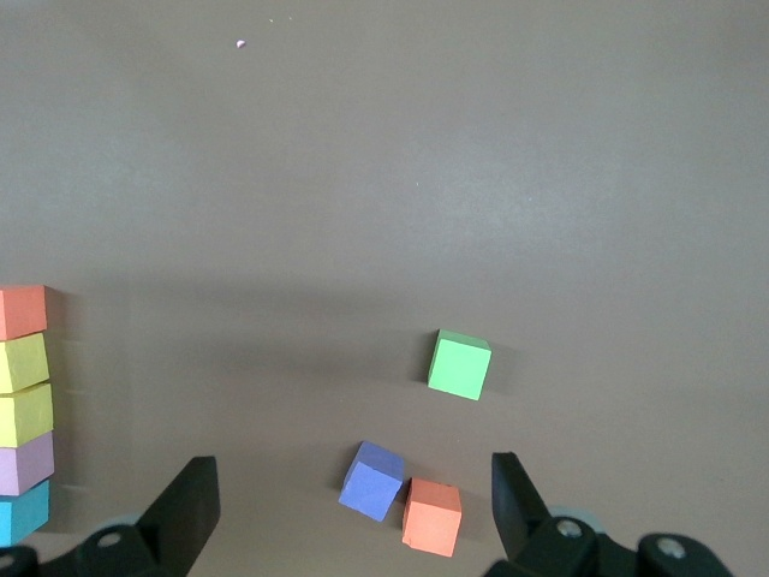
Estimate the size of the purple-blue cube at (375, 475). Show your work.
Physical size ≈ 7.9 cm
Endpoints: (358, 512), (387, 451)
Apparent size = √((387 - 358)² + (512 - 451)²) = 68 px
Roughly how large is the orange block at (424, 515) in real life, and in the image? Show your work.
Physical size ≈ 6.7 cm
Endpoints: (405, 511), (460, 523)
Apparent size = √((460 - 405)² + (523 - 511)²) = 56 px
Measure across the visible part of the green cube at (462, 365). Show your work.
Physical size ≈ 6.3 cm
Endpoints: (432, 358), (486, 371)
Apparent size = √((486 - 432)² + (371 - 358)²) = 56 px
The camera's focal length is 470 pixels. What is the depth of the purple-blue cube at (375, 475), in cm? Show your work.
Distance from the camera = focal length · physical size / apparent size = 470 · 7.9 / 68 = 54.6 cm
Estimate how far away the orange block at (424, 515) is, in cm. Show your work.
Distance from the camera = focal length · physical size / apparent size = 470 · 6.7 / 56 = 56.2 cm
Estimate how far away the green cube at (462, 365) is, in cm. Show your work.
Distance from the camera = focal length · physical size / apparent size = 470 · 6.3 / 56 = 52.9 cm
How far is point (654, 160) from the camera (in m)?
0.547
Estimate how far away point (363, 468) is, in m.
0.548
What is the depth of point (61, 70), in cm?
56.5
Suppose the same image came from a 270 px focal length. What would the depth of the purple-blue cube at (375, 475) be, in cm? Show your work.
Distance from the camera = focal length · physical size / apparent size = 270 · 7.9 / 68 = 31.4 cm
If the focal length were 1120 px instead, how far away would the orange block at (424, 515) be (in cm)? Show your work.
Distance from the camera = focal length · physical size / apparent size = 1120 · 6.7 / 56 = 134.0 cm
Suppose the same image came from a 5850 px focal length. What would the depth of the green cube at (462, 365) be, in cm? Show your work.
Distance from the camera = focal length · physical size / apparent size = 5850 · 6.3 / 56 = 658.1 cm
